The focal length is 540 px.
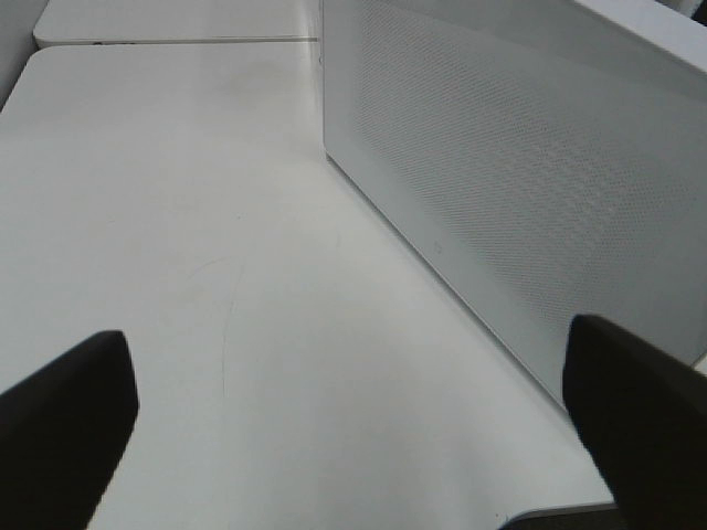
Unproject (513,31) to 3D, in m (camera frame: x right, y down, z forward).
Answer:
(0.086, -0.111, 0.291)

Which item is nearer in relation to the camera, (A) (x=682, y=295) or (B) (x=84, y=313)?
(A) (x=682, y=295)

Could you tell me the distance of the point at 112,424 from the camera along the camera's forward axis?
0.364 ft

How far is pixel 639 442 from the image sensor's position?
0.317ft

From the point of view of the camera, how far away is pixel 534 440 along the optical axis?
1.226 ft

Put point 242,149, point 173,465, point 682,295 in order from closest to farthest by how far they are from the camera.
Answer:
1. point 682,295
2. point 173,465
3. point 242,149

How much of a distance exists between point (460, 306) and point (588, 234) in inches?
6.32

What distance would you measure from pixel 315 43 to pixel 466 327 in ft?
1.474

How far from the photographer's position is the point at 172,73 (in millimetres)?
655

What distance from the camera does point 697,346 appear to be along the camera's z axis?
0.267 m

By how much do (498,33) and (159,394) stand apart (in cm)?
32.2

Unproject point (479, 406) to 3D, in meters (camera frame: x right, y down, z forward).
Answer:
(0.091, 0.118, 0.388)

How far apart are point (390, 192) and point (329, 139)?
0.340 feet

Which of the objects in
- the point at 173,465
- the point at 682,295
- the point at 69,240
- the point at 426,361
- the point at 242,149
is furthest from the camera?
the point at 242,149

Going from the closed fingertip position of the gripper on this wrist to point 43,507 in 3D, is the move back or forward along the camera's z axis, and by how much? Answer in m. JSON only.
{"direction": "back", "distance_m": 0.033}

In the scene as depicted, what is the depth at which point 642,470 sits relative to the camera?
0.315 feet

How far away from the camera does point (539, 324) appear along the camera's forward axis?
37.0 cm

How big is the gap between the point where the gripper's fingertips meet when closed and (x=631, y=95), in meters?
0.203

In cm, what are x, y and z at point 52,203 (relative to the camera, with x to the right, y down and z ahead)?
(-27.6, -3.4, 50.8)

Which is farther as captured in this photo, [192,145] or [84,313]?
[192,145]

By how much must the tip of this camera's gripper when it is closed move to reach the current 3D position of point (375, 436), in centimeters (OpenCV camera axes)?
(1.6, 10.1, 25.1)

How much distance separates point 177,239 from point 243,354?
0.136m

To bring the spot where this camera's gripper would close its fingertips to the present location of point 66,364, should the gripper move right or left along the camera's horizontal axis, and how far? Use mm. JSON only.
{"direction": "left", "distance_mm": 52}

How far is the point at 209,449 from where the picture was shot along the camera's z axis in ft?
1.190

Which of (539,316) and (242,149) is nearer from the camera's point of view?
(539,316)

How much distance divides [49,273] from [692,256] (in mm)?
454

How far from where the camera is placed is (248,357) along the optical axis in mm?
408
